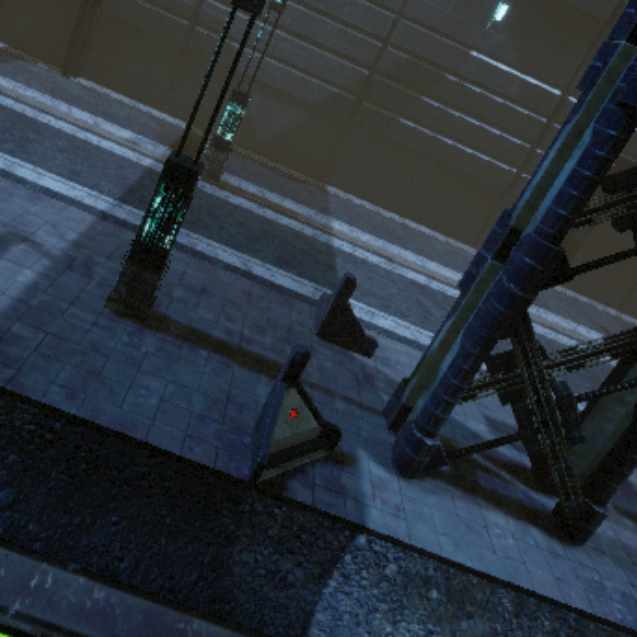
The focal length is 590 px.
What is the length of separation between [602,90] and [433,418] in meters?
4.57

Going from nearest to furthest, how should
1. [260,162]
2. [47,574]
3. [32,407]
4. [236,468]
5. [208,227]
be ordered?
1. [47,574]
2. [32,407]
3. [236,468]
4. [208,227]
5. [260,162]

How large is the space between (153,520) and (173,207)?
393 cm

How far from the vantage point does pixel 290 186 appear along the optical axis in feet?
59.5

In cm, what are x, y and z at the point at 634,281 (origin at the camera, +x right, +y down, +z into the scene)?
(1131, -155, 2249)

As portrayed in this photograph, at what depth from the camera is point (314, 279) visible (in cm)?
1289

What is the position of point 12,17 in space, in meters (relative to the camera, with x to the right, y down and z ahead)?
(-10.07, -9.84, 17.43)

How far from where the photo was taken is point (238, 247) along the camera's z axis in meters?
12.5

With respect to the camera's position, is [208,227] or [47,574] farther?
[208,227]

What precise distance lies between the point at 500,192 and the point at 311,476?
51.9 feet

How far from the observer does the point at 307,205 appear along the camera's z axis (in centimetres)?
1726

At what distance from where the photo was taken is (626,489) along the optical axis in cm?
1135

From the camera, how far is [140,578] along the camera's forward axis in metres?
6.65

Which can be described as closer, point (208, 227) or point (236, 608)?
point (236, 608)

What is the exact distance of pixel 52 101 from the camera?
49.5 feet

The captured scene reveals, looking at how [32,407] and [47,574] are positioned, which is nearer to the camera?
[47,574]

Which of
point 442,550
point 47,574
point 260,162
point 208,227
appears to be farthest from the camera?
point 260,162

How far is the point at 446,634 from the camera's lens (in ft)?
25.3

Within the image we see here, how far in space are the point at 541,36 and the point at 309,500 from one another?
17.1 meters

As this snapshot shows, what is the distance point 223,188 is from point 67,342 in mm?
8610

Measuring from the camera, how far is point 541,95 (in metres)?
19.0

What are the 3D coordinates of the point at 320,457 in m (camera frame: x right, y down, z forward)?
(-0.01, 1.71, 8.09)

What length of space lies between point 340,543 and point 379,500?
80cm
